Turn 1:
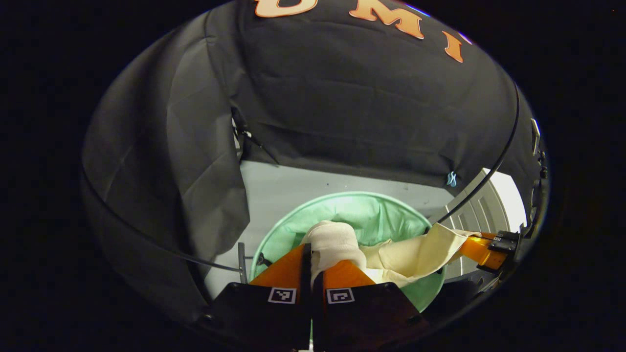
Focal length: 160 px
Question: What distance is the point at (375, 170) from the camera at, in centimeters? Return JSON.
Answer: {"value_cm": 97.2}

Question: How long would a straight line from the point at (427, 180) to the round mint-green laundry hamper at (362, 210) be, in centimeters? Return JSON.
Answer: {"value_cm": 96.9}

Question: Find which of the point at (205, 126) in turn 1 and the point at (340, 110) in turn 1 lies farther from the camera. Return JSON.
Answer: {"value": "point at (340, 110) in turn 1"}

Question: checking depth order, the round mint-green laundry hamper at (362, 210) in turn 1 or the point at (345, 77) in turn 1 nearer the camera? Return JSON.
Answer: {"value": "round mint-green laundry hamper at (362, 210) in turn 1"}

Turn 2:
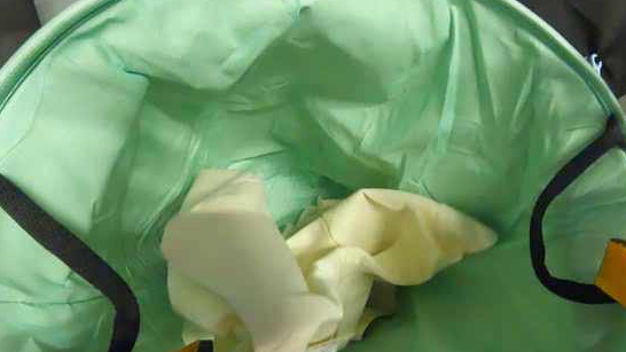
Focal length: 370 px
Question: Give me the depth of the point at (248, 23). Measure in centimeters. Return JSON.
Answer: {"value_cm": 18.6}

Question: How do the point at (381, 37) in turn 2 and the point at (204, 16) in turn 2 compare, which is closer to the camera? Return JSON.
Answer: {"value": "point at (204, 16) in turn 2"}

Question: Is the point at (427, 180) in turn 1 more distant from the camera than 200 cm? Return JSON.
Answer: {"value": false}

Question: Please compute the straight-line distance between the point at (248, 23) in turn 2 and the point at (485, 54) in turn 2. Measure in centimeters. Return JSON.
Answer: {"value_cm": 15.5}

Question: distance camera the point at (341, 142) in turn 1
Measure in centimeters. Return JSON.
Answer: {"value_cm": 90.2}

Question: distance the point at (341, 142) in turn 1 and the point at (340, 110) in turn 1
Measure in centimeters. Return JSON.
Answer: {"value_cm": 22.4}

